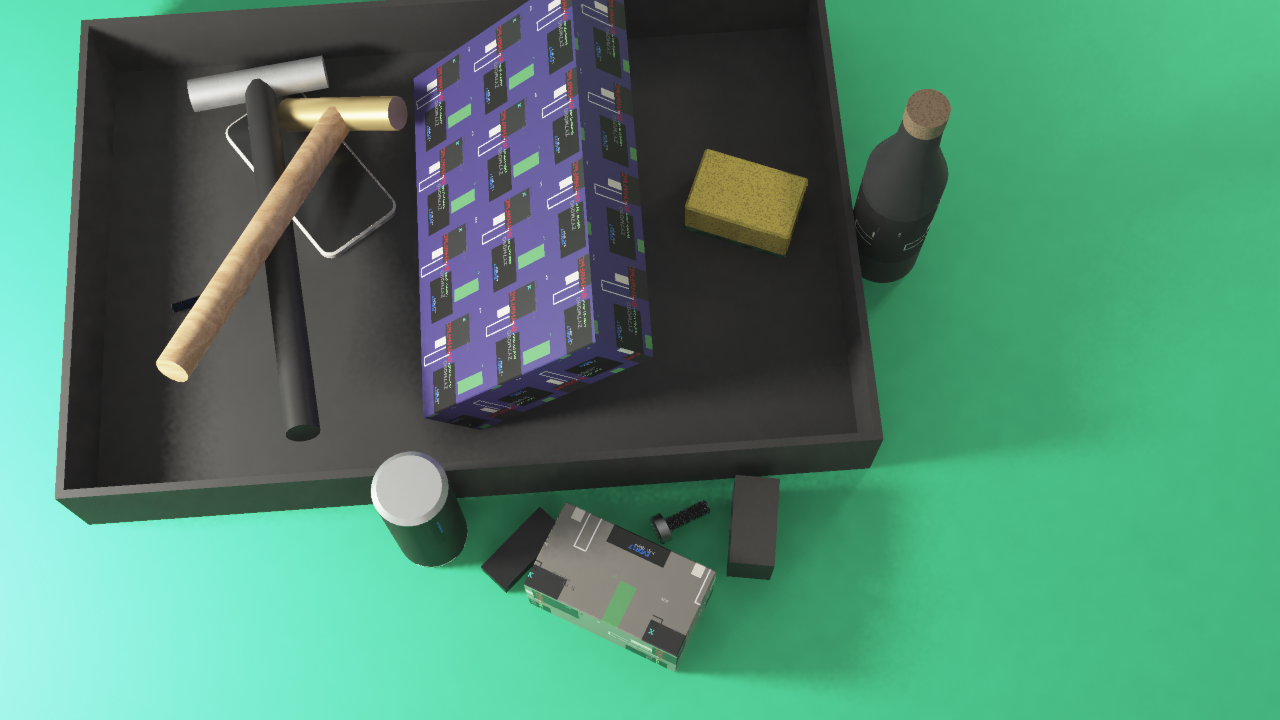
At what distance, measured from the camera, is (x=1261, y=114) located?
1.328 metres

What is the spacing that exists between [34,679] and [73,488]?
0.476 ft

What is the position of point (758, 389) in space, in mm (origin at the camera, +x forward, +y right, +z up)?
(1242, 93, -23)

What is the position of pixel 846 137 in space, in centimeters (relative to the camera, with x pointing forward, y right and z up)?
(132.2, 17.2, 18.6)

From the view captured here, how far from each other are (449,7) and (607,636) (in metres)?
0.522

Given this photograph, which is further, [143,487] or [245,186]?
[245,186]

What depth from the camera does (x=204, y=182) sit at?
1.306 meters

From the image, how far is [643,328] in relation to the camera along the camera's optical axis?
1.109m

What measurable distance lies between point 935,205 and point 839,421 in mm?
186

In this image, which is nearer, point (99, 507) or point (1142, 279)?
point (99, 507)

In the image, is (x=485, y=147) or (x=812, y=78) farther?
(x=812, y=78)

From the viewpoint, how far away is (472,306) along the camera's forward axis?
1.176 meters

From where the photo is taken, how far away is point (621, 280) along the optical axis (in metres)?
1.108

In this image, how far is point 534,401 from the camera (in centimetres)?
117.5

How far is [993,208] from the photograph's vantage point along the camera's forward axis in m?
1.299

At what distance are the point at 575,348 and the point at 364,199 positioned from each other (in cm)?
30.2

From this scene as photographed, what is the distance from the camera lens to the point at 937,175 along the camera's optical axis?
113.2 cm
